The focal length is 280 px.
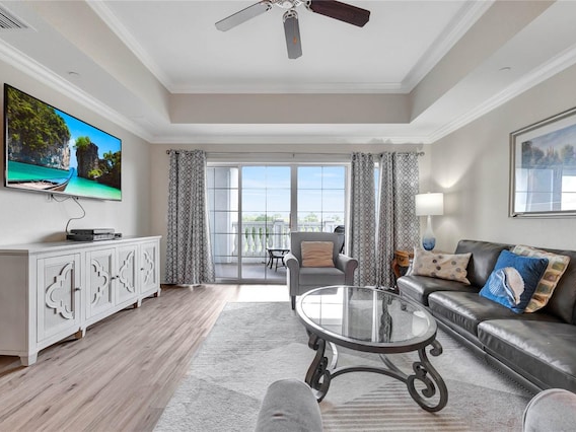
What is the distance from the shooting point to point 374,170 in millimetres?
4362

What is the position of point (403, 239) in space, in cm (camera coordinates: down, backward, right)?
(37, -427, 178)

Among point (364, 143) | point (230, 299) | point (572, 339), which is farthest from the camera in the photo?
point (364, 143)

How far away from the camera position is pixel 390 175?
4260 millimetres

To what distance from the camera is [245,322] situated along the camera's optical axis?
112 inches

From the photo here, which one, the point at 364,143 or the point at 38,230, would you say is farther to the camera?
the point at 364,143

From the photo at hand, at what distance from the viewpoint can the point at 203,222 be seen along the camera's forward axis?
4341mm

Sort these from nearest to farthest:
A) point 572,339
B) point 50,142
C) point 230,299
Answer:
point 572,339 → point 50,142 → point 230,299

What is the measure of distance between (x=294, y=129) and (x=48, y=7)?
275cm

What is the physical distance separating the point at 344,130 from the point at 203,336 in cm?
320

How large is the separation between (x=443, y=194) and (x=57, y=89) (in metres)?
4.74

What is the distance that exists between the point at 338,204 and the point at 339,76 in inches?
77.4

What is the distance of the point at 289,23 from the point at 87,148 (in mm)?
2382

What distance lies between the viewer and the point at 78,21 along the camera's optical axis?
206 centimetres

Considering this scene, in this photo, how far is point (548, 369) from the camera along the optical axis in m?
1.38

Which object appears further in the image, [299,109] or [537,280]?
[299,109]

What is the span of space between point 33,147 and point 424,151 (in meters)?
4.78

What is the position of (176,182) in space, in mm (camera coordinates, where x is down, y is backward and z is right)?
(-536, -4345, -1742)

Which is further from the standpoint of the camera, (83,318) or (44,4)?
(83,318)

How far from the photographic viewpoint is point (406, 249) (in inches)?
168

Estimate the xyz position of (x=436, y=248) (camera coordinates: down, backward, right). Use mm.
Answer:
(492, -4135, 2228)

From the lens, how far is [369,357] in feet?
7.01

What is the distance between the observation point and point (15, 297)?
1942 millimetres
